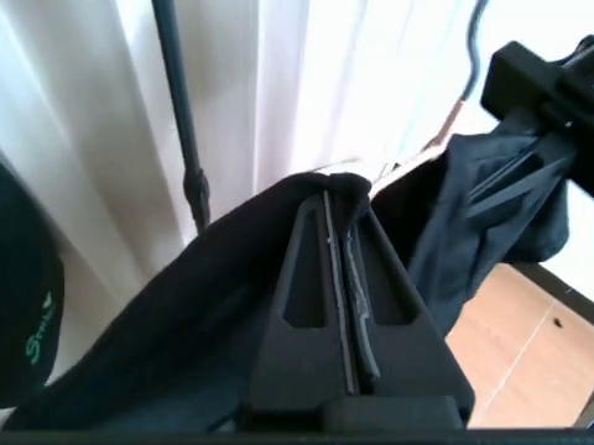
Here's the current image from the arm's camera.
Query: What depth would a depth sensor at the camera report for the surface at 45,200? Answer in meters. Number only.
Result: 0.57
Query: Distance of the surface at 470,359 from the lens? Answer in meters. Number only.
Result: 1.30
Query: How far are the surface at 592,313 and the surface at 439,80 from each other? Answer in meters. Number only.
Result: 0.97
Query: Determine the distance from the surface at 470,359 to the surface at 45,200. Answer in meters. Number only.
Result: 1.28
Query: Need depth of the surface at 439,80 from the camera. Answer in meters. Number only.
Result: 1.31
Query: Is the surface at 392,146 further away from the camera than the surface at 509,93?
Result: Yes.
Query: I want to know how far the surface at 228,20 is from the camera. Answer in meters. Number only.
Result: 0.58
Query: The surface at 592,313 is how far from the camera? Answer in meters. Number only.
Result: 1.37
